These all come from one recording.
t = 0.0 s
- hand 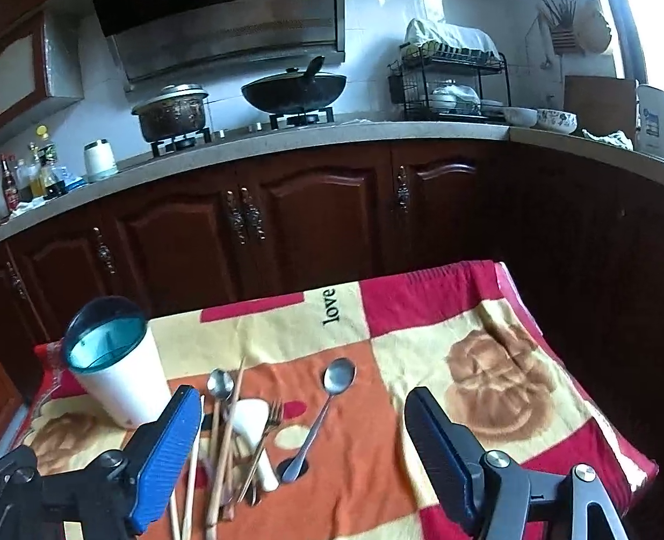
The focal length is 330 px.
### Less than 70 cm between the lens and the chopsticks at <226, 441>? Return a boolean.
true

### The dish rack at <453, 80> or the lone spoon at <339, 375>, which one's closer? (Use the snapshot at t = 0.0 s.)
lone spoon

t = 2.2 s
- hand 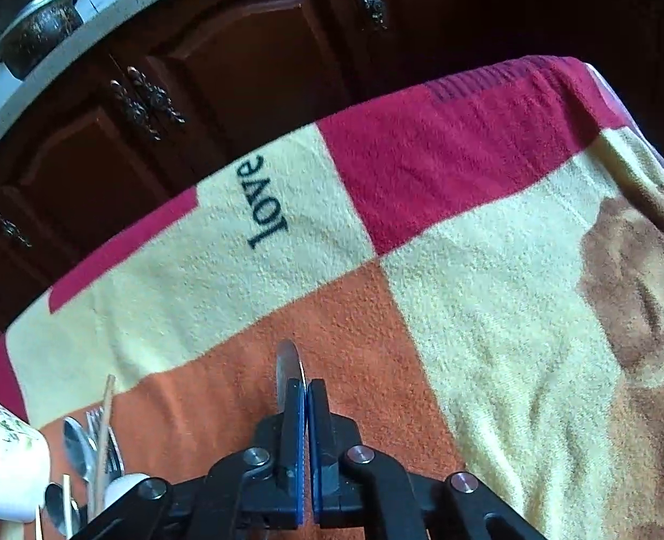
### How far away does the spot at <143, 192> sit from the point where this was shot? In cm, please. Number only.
56.0

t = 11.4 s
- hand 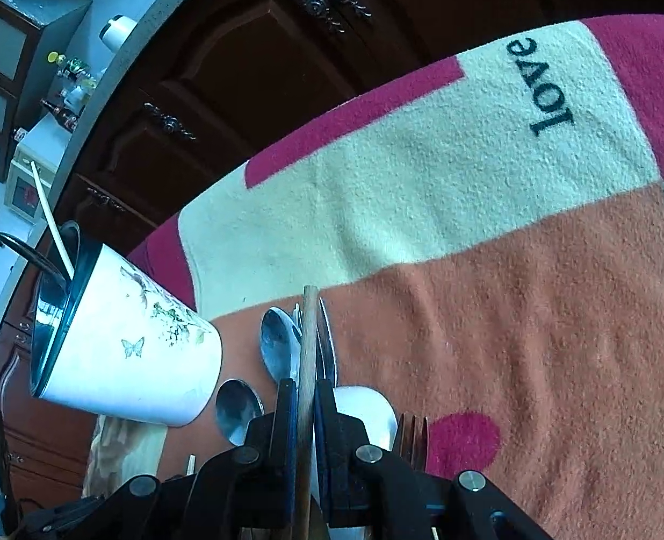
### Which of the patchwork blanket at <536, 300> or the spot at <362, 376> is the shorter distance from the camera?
patchwork blanket at <536, 300>

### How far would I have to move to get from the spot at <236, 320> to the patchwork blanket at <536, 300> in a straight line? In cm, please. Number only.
19.6

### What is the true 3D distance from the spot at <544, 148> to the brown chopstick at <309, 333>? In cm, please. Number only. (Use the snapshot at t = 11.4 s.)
14.0

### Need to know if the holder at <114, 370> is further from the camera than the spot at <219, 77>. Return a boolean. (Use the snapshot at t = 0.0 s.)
false

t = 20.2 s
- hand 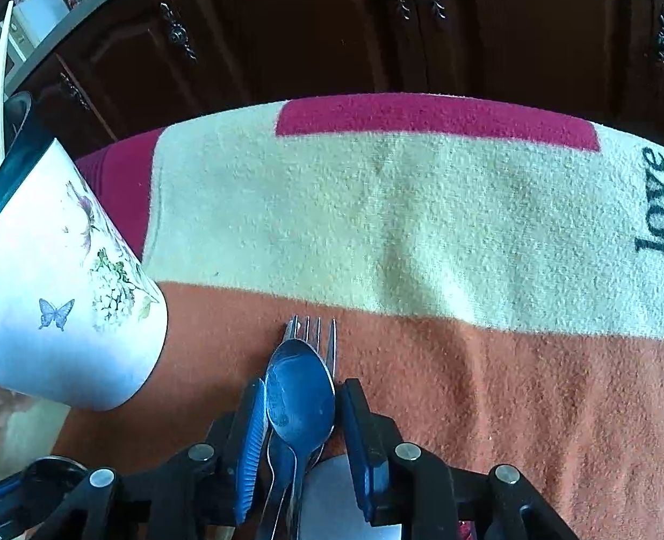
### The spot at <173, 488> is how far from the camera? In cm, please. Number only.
5.6

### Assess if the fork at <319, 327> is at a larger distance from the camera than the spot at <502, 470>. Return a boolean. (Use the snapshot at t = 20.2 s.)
true

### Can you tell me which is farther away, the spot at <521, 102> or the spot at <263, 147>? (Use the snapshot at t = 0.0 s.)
spot at <521, 102>

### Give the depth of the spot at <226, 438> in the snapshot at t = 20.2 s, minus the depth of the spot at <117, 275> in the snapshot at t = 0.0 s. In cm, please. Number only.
-73.6

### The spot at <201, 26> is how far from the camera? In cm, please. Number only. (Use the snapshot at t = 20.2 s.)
45.4

